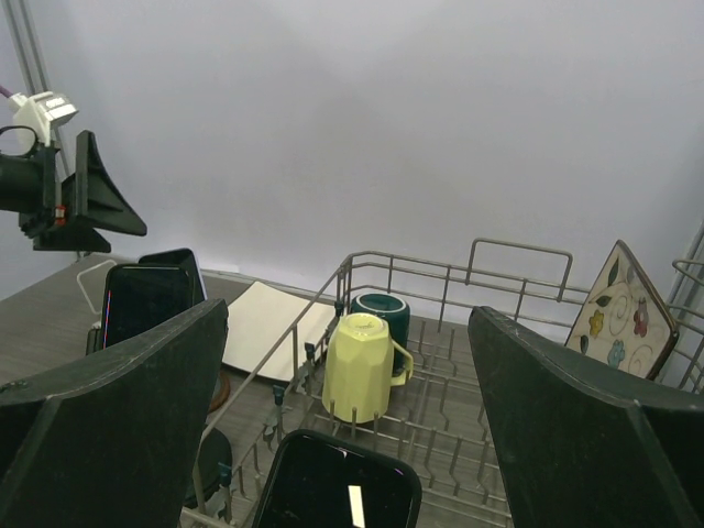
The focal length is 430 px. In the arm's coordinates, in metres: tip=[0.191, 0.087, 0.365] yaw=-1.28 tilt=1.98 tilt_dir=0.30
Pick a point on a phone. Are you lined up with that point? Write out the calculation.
Phone: pixel (326, 483)
Where the gripper would land, going straight down: (342, 519)
Gap right in the image ≈ -0.008 m
Gap up in the image ≈ 0.014 m
Image right, in the arm's axes = (cos(yaw), sin(yaw)) = (cos(-1.28), sin(-1.28)) = (0.287, -0.958)
Image up, in the arm's axes = (-sin(yaw), cos(yaw)) = (0.958, 0.287)
Move = gap right × image right + gap up × image up = -0.008 × (0.287, -0.958) + 0.014 × (0.958, 0.287) = (0.011, 0.012) m
New position = tip + move = (0.191, 0.087) + (0.011, 0.012) = (0.202, 0.099) m
Distance to move = √(0.011² + 0.012²) = 0.016 m
Lined up (within 0.02 m)? 0.016 < 0.02, so yes
